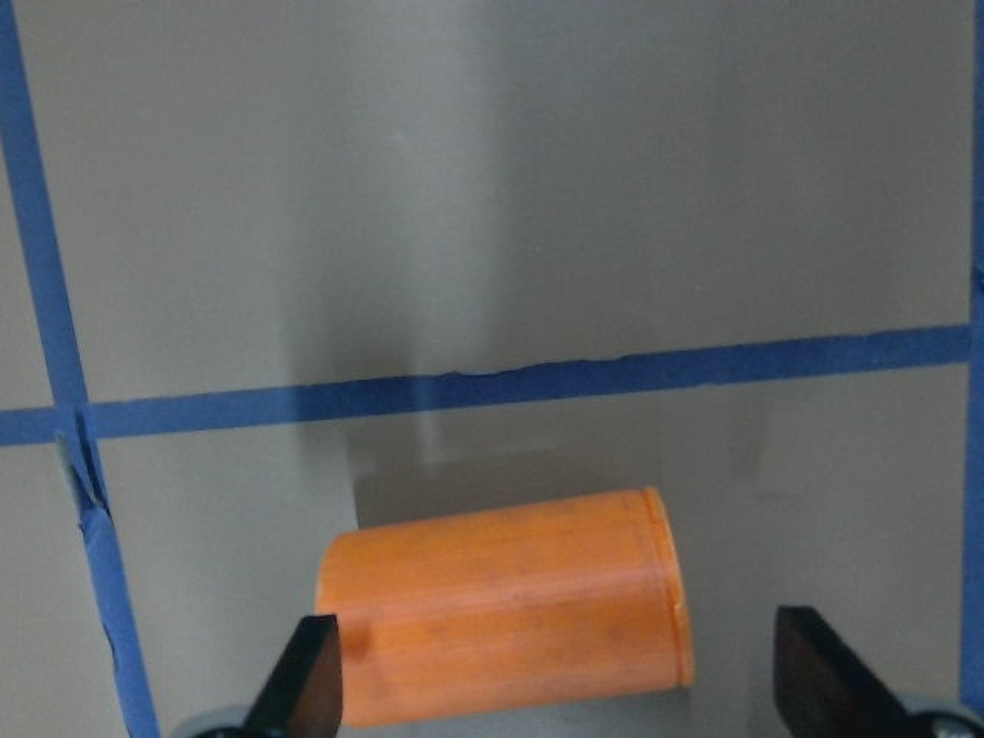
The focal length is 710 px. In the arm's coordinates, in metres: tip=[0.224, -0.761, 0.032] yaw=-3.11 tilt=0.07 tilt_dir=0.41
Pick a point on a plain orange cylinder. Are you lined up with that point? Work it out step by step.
Plain orange cylinder: at (545, 603)
Going straight down, the gripper lands at: (551, 627)
Gap right in the image ≈ -0.002 m
Gap up in the image ≈ 0.006 m
Image right, in the arm's axes = (cos(yaw), sin(yaw)) = (cos(-3.11), sin(-3.11)) = (-1.000, -0.032)
Image up, in the arm's axes = (-sin(yaw), cos(yaw)) = (0.032, -1.000)
Move = gap right * image right + gap up * image up = -0.002 * (-1.000, -0.032) + 0.006 * (0.032, -1.000) = (0.002, -0.006) m
New position = tip + move = (0.224, -0.761) + (0.002, -0.006) = (0.226, -0.767) m
Distance to move = sqrt(0.002^2 + (-0.006)^2) = 0.006 m
Lined up (within 0.02 m)? 0.006 < 0.02, so yes
